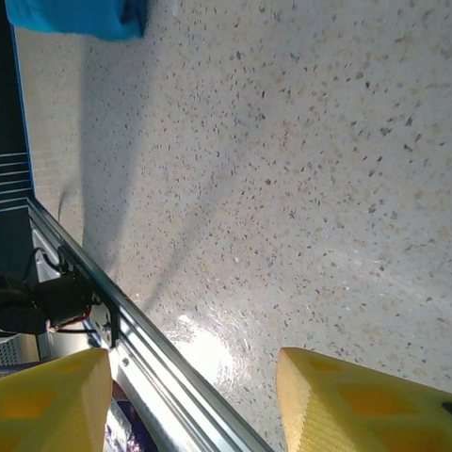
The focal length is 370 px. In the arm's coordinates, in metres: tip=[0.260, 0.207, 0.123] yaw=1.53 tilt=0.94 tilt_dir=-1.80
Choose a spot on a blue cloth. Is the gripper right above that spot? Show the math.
Blue cloth: at (105, 19)
Spot straight below the gripper: (407, 260)
Error right in the image ≈ -0.219 m
Error up in the image ≈ 0.130 m
Image right, in the arm's axes = (cos(yaw), sin(yaw)) = (cos(1.53), sin(1.53)) = (0.041, 0.999)
Image up, in the arm's axes = (-sin(yaw), cos(yaw)) = (-0.999, 0.041)
Move = error right × image right + error up × image up = -0.219 × (0.041, 0.999) + 0.130 × (-0.999, 0.041) = (-0.139, -0.213) m
New position = tip + move = (0.260, 0.207) + (-0.139, -0.213) = (0.121, -0.006) m
Distance to move = √((-0.139)² + (-0.213)²) = 0.254 m
Lined up (within 0.02 m)? 0.254 ≥ 0.02, so no
